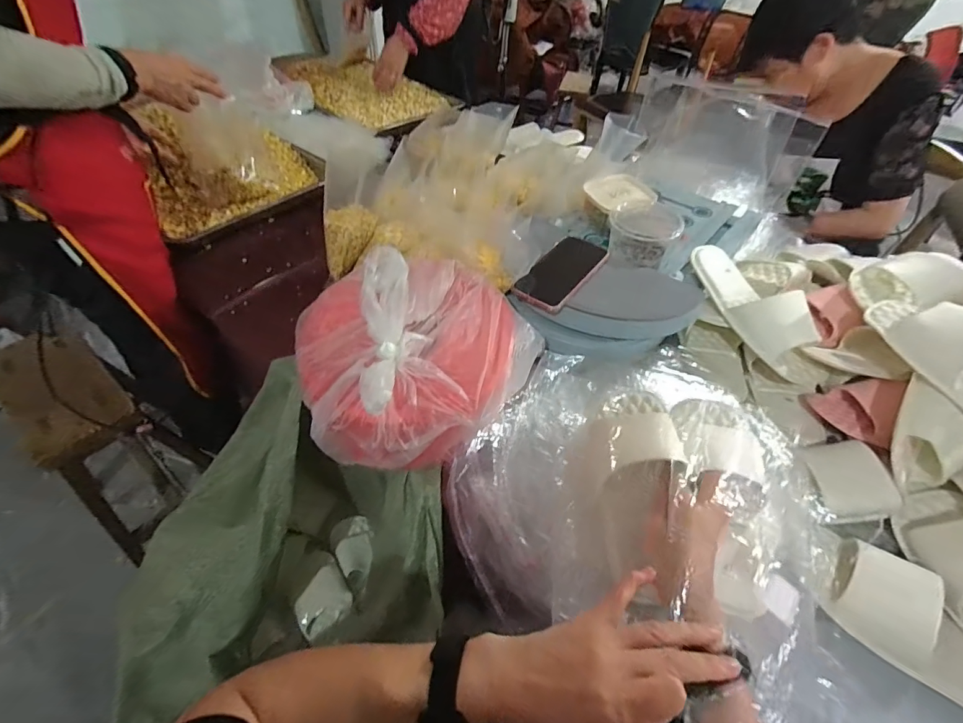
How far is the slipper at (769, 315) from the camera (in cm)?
63.2
